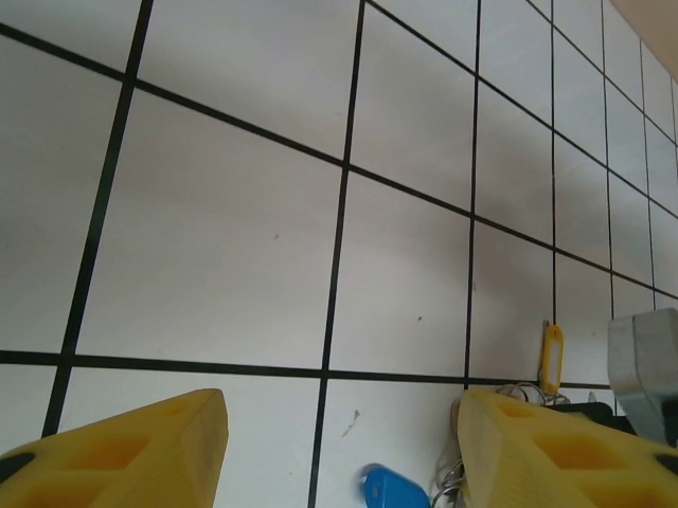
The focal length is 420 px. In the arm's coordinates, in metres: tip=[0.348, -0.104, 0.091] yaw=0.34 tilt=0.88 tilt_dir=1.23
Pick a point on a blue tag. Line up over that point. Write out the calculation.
Blue tag: pixel (387, 489)
Going straight down, the gripper lands at: (211, 376)
Gap right in the picture ≈ 0.083 m
Gap up in the picture ≈ -0.055 m
Picture right, in the arm's axes = (cos(yaw), sin(yaw)) = (cos(0.34), sin(0.34)) = (0.943, 0.333)
Picture up, in the arm's axes = (-sin(yaw), cos(yaw)) = (-0.333, 0.943)
Move = gap right × picture right + gap up × picture up = 0.083 × (0.943, 0.333) + (-0.055) × (-0.333, 0.943) = (0.097, -0.024) m
New position = tip + move = (0.348, -0.104) + (0.097, -0.024) = (0.445, -0.128) m
Distance to move = √(0.097² + (-0.024)²) = 0.100 m
Lined up to begin with (within 0.02 m)? 0.100 ≥ 0.02, so no
